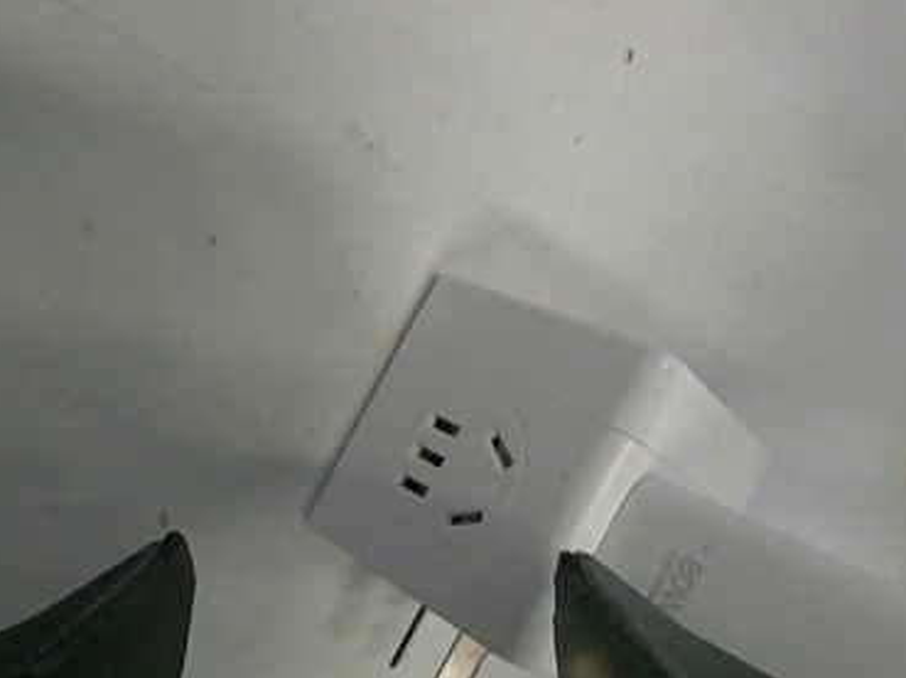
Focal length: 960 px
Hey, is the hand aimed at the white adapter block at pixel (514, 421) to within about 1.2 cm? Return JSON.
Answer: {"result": false}
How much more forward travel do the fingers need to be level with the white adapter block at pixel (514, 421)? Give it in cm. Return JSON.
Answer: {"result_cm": 3.2}
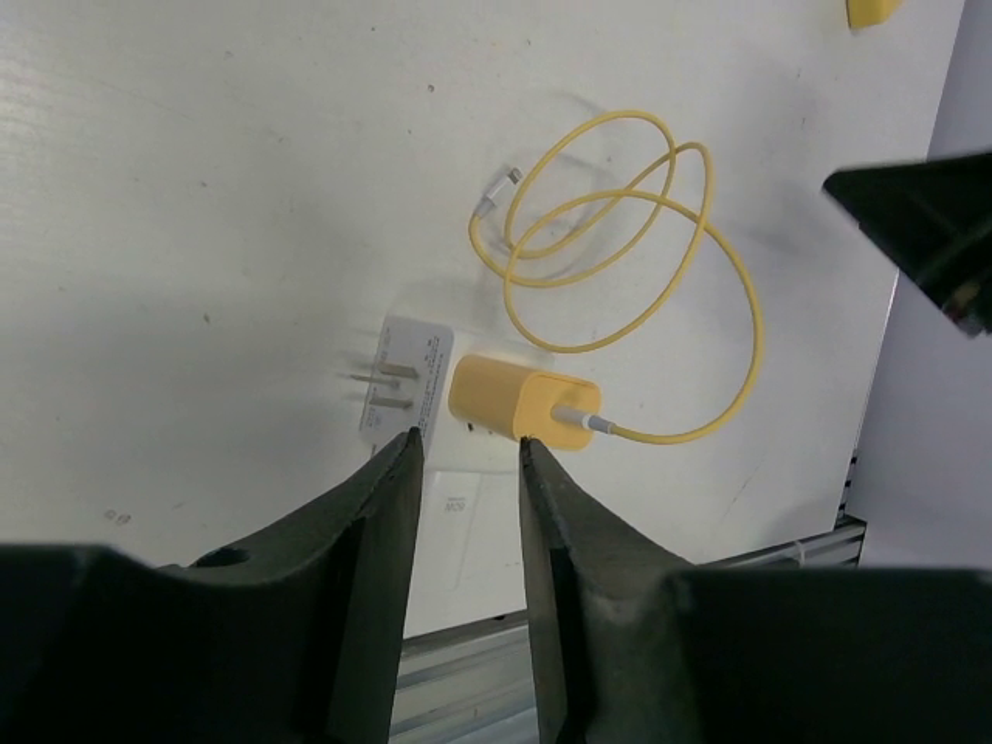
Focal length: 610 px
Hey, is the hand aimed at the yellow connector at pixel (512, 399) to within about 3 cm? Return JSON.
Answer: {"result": false}
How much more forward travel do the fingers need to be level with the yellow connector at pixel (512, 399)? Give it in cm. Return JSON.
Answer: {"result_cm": 5.0}
